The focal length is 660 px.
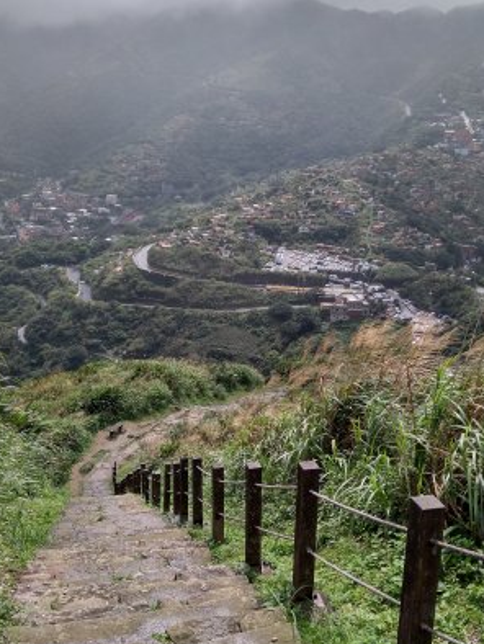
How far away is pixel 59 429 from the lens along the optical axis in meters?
18.2

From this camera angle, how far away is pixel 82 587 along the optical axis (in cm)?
504

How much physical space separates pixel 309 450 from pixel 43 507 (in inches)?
160

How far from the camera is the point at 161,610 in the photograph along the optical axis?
4256mm

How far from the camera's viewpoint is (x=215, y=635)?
3783 mm

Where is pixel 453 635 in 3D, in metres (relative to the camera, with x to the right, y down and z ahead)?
(1.15, 1.69, 3.56)

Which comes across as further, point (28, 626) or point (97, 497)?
point (97, 497)

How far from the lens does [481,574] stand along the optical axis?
4.14 m

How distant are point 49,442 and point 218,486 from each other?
36.8ft

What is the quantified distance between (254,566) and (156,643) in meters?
1.57

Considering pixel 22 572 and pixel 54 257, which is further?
pixel 54 257

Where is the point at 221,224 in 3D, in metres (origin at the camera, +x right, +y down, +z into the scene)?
(-1.71, -8.21, 55.76)

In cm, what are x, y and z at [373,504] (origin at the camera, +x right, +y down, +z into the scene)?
(106, 146, 530)

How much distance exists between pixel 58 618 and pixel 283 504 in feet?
10.5

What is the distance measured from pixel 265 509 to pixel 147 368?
18.4 metres

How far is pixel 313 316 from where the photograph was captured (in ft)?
112

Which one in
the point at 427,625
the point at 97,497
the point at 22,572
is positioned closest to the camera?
the point at 427,625

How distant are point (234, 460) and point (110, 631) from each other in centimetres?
583

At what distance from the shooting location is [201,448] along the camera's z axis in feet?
43.8

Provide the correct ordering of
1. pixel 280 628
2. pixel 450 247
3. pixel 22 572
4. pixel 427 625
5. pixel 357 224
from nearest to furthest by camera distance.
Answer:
1. pixel 427 625
2. pixel 280 628
3. pixel 22 572
4. pixel 450 247
5. pixel 357 224

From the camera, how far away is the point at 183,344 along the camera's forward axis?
1495 inches

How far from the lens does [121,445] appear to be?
64.6 ft

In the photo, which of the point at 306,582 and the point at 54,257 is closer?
the point at 306,582
